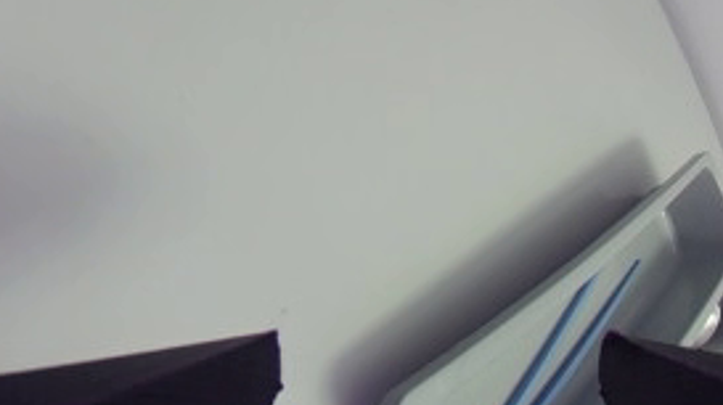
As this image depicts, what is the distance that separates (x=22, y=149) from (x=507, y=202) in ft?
0.83

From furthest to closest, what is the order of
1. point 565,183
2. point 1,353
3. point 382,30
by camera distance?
1. point 565,183
2. point 382,30
3. point 1,353

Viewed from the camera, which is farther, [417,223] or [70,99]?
[417,223]

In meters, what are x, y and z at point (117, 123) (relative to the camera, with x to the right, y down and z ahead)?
(-0.092, -0.029, 0.212)

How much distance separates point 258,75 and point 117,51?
6.4 cm

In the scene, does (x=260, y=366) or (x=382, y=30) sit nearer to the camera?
(x=260, y=366)

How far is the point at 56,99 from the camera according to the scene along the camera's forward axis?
0.20 m

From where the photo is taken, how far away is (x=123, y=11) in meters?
0.23

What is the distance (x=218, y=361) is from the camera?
0.09 m

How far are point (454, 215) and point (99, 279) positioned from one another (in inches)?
7.08

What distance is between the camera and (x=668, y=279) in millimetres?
420

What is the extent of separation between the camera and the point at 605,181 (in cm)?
41.3

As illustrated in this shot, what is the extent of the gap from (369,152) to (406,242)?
0.05 meters

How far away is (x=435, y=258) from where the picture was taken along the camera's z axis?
290 mm

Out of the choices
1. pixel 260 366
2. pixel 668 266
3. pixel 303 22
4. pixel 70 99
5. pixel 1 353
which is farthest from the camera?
pixel 668 266

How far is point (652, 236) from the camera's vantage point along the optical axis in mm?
433

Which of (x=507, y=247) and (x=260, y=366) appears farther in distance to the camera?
(x=507, y=247)

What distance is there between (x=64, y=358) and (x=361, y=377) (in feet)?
0.40

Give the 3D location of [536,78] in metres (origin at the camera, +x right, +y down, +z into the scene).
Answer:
(0.119, -0.086, 0.396)

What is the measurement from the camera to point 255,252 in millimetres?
234

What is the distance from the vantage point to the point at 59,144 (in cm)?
19.7

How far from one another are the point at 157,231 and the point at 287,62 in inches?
4.03

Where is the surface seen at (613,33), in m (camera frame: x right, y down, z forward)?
(0.230, -0.159, 0.508)
